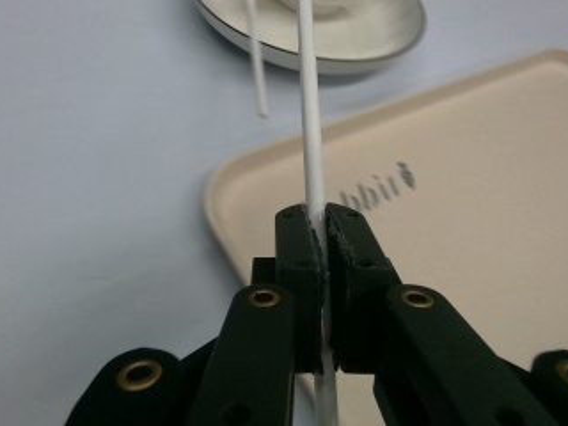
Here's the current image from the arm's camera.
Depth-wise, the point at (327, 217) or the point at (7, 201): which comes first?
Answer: That would be the point at (327, 217).
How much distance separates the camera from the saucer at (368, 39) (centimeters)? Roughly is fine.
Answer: Maybe 30 centimeters.
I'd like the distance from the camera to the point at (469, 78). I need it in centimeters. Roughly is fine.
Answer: About 30 centimeters from the camera.
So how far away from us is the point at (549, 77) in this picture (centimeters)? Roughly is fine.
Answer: Maybe 34 centimeters.
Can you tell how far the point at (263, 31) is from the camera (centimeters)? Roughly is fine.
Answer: Its depth is about 28 centimeters.
